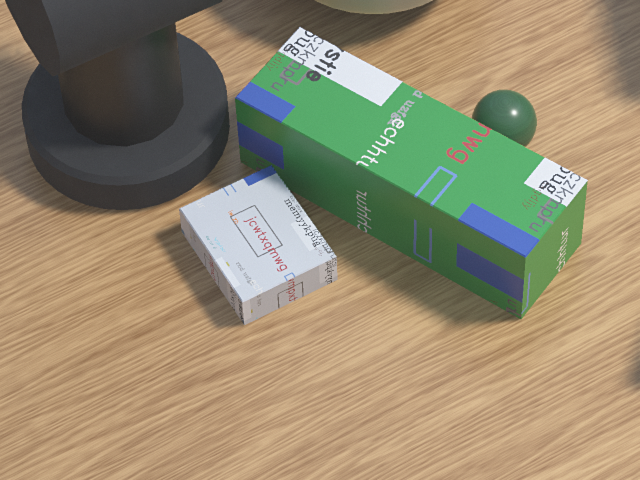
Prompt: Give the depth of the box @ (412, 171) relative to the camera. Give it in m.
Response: 1.55

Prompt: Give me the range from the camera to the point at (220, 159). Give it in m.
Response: 1.64

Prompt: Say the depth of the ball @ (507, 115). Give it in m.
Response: 1.61

